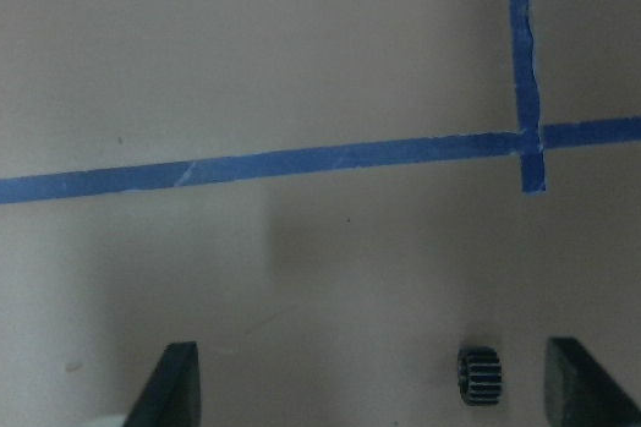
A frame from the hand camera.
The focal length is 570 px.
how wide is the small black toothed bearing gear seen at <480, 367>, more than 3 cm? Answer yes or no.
No

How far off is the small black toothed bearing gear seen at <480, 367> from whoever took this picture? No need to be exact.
About 9 in

